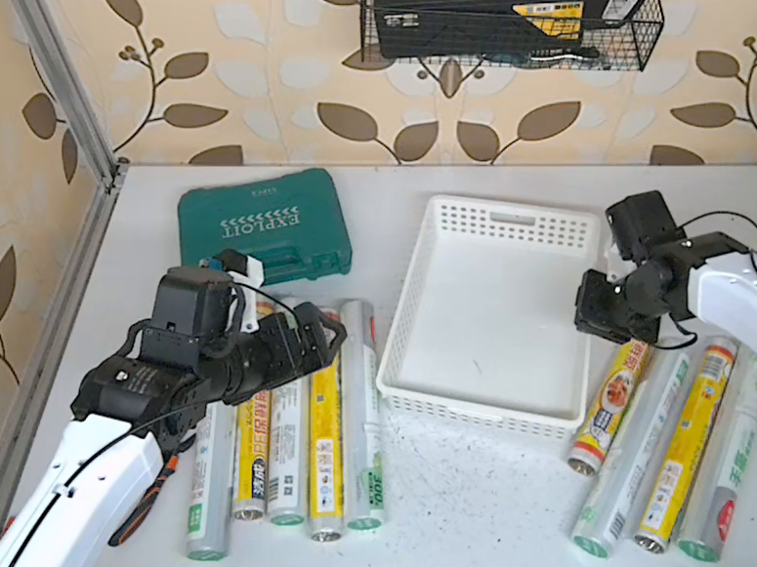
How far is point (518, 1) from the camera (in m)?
0.821
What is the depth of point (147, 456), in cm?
51.3
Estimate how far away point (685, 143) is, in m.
1.234
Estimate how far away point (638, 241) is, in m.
0.747
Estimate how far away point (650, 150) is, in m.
1.243
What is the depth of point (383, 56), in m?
0.901
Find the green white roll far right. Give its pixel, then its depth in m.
(726, 455), 0.869 m
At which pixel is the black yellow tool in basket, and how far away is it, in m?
(556, 8), 0.821 m
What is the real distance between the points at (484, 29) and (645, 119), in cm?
45.1
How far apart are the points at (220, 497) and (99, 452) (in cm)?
38.4
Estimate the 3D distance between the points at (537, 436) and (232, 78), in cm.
69.7
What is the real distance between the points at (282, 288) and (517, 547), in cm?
47.9
